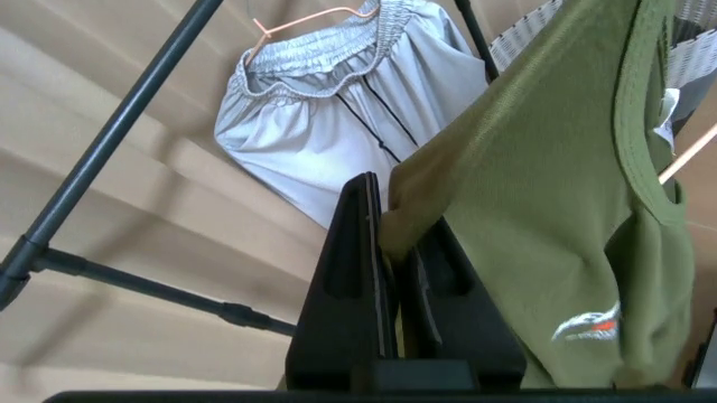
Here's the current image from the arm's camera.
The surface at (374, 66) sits 0.524 m from the camera.
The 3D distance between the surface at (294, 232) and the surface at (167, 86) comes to 0.377 m.
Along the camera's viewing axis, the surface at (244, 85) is 0.533 m out.
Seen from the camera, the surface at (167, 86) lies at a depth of 0.585 m.
